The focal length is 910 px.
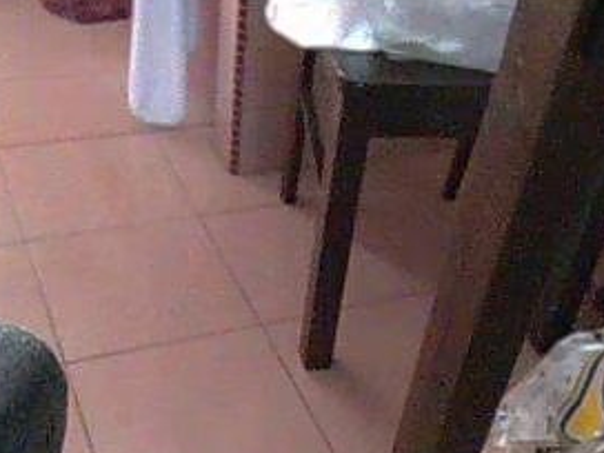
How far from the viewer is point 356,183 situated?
3.356 feet

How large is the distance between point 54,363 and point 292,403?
1043mm

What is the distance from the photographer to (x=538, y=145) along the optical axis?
0.631 m

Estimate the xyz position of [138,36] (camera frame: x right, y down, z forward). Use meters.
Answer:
(-0.270, -0.310, 1.550)

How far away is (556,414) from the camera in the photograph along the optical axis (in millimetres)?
1039

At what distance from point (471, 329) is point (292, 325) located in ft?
1.746

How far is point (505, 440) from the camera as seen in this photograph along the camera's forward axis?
1.047 m

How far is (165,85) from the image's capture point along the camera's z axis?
5.202ft

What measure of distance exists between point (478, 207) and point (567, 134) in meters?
0.097

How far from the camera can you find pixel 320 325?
112.9 centimetres

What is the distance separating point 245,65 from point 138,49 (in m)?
0.238

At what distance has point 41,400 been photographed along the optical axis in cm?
9.1

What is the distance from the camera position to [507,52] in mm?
642

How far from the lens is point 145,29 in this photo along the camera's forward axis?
1543 millimetres

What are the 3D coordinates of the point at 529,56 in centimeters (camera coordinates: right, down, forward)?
(15.2, -11.2, 62.2)

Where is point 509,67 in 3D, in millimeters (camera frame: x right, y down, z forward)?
(143, -108, 643)

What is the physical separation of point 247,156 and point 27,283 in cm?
43.9
